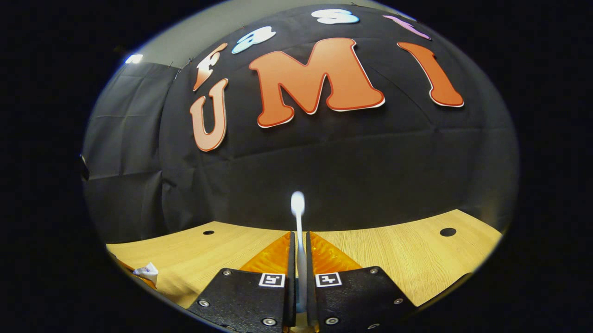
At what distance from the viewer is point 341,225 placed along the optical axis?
1.370ft

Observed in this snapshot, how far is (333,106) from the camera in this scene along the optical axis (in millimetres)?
344

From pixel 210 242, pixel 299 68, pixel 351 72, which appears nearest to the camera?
pixel 351 72

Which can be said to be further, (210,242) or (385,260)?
(210,242)

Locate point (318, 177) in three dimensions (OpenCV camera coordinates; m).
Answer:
(0.056, 0.022, 0.411)

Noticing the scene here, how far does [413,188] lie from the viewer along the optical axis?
1.046 feet

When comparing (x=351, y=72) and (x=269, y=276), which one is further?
(x=351, y=72)

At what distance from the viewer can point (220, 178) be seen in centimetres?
55.3

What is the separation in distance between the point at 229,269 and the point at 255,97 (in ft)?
1.64

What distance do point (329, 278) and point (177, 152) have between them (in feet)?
2.78

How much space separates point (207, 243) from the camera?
392mm

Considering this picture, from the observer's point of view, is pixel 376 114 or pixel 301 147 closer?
pixel 376 114

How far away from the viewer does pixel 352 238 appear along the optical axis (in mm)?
359

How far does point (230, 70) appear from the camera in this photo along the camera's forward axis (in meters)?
0.43

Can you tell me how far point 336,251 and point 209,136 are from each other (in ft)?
2.08

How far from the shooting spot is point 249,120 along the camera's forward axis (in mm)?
444

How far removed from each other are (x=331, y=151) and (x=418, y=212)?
1.150ft

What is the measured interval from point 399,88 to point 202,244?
81.4 cm

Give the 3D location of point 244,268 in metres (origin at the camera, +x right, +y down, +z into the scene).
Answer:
(-0.035, 0.073, 0.073)

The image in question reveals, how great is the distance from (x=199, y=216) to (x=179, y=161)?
336 millimetres

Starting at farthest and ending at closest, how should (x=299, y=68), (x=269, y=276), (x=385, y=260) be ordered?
(x=299, y=68) → (x=385, y=260) → (x=269, y=276)

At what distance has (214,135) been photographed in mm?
520

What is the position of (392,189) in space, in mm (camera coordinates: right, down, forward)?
(256, 57, 344)
